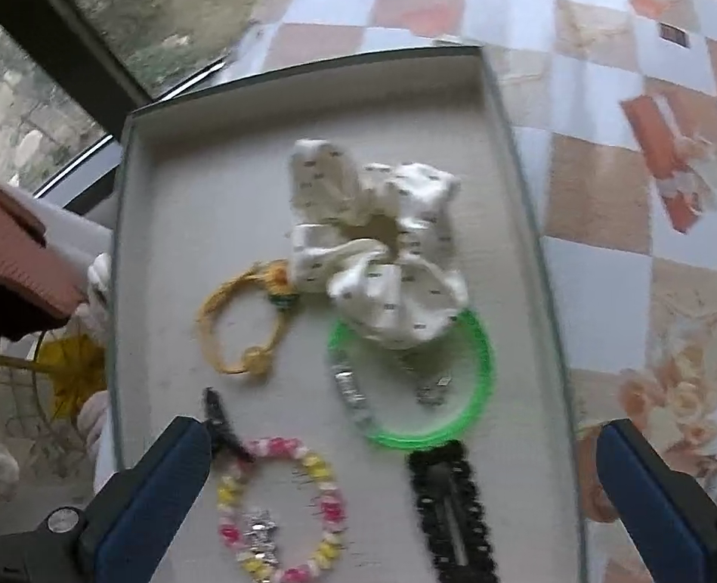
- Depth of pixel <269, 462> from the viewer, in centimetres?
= 21.6
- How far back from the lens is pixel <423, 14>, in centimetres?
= 27.7
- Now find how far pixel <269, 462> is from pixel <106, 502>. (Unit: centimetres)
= 14.9
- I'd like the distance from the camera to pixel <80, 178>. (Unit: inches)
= 30.8
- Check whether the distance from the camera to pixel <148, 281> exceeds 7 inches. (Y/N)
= Y.
